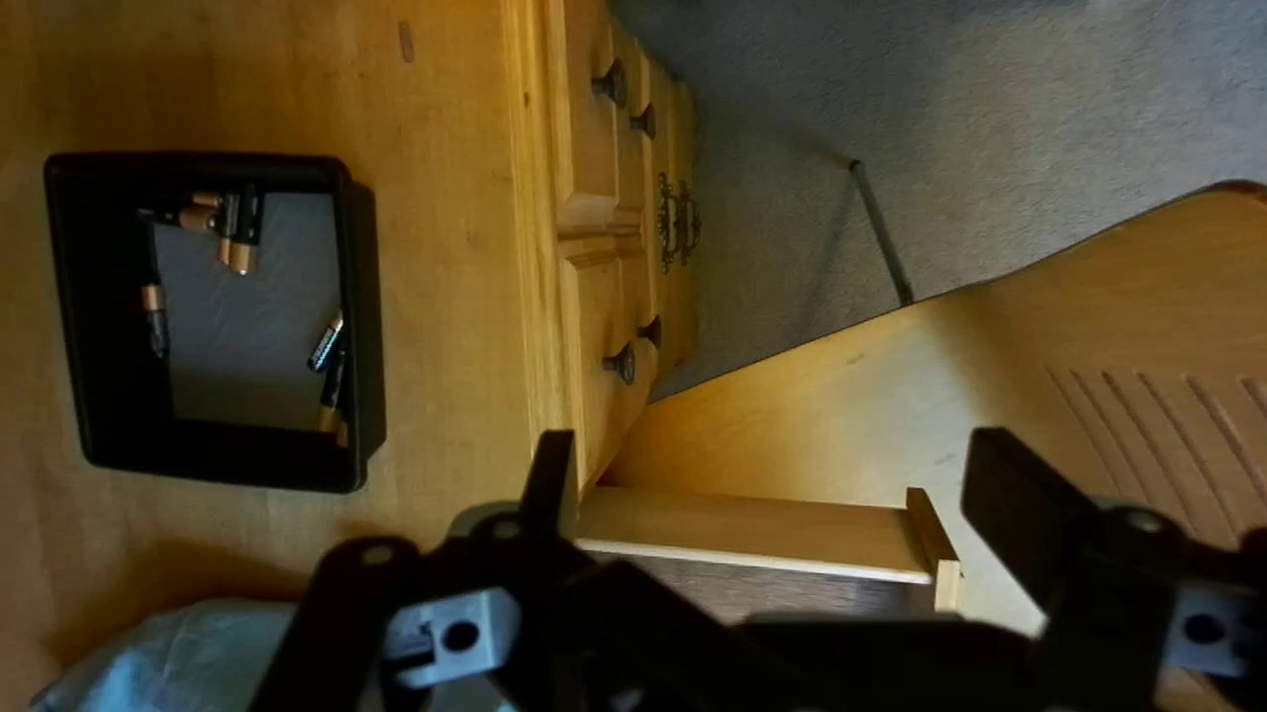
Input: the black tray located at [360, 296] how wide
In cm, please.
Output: 17.0 cm
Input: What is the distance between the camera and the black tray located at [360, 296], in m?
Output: 0.375 m
